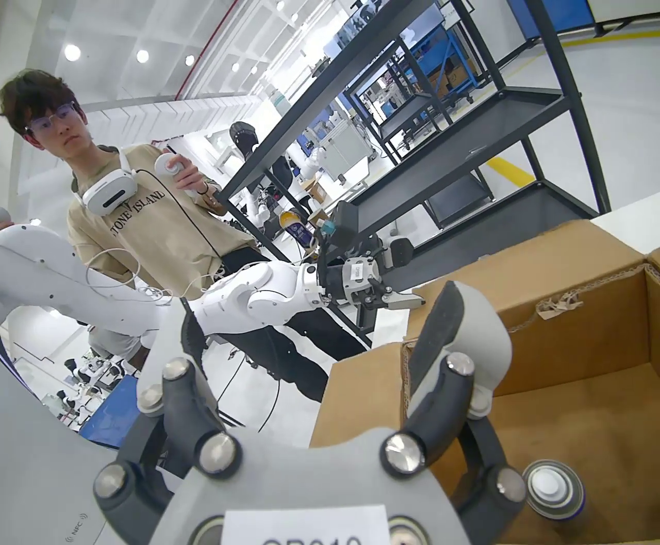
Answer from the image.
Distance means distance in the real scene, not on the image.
Operator: Any idea how far pixel (92,244) is from pixel (76,461)? No need to be exact. Tell me briefly.
Robot: 0.66m
Operator: Which is the closer of the two, pixel (372,420) or pixel (143,234)? Tell me briefly.
Robot: Pixel (372,420), it seems.
Operator: Pixel (149,369): less than 0.2m from camera?
Robot: Yes
Operator: Of pixel (383,260) and pixel (92,244), which sits deeper in the scene? Tell me briefly.
Robot: Farther: pixel (92,244)
Operator: What is the depth value of pixel (88,510)? No need to be exact. Tell me briefly.
Robot: Roughly 0.32m from the viewpoint.
